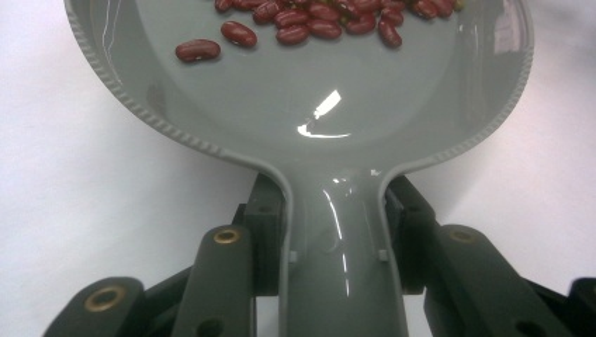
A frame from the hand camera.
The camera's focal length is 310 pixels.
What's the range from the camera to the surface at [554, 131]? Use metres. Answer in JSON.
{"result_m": 0.199}
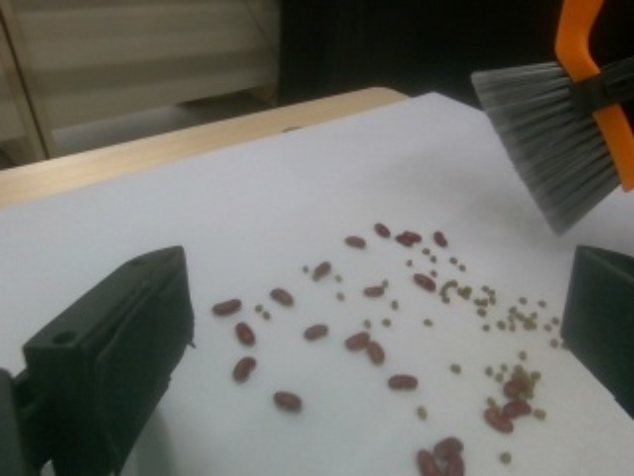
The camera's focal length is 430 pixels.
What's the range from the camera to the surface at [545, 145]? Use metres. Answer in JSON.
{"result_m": 0.298}
